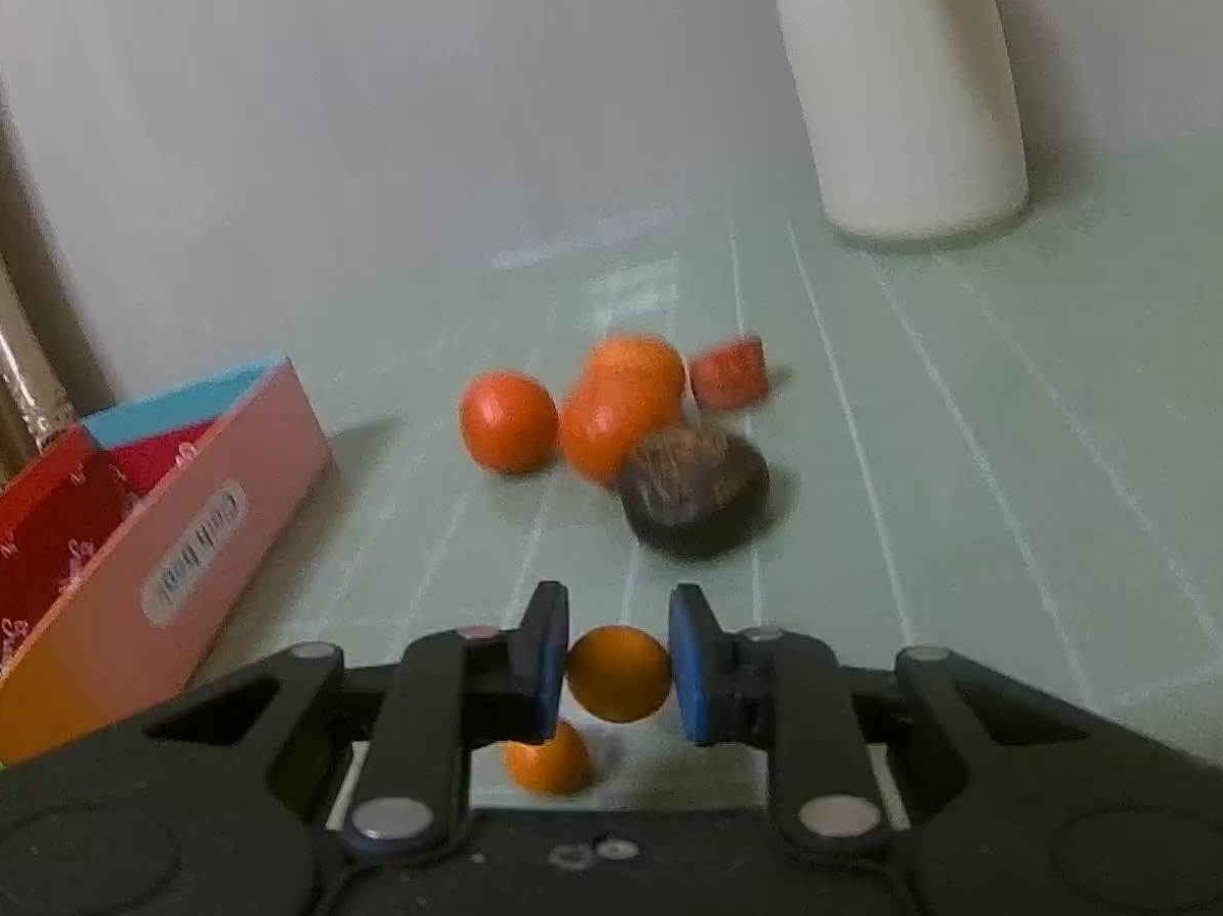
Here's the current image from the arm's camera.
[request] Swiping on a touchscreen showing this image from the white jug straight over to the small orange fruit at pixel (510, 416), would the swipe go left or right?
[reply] left
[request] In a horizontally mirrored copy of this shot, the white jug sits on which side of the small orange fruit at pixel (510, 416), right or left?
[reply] left
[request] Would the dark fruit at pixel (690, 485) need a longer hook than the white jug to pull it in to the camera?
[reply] no
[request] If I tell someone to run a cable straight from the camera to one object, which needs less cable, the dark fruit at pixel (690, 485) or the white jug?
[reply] the dark fruit
